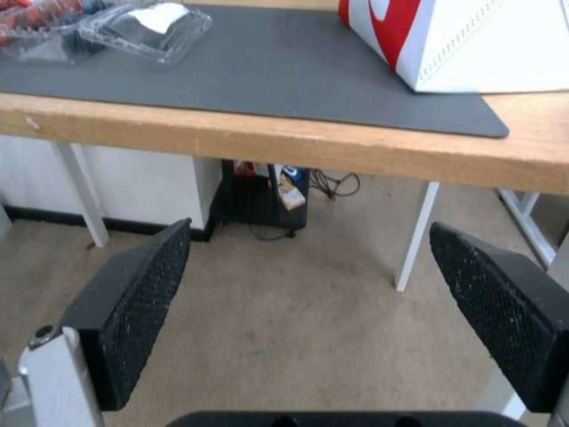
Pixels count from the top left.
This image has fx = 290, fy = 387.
**Question:** Which one is farther, camera-wise: the surface at (386, 348) or the surface at (335, 86)?
**Answer:** the surface at (386, 348)

**Question:** Who is nearer to the camera, the surface at (396, 95) or the surface at (448, 365)?
**Answer:** the surface at (396, 95)

**Question:** Check which of the surface at (206, 37) and the surface at (494, 33) is farther from the camera.
**Answer:** the surface at (206, 37)

**Question:** What distance is the surface at (438, 209) from the camera at? No need to be exact.
**Answer:** 148 cm

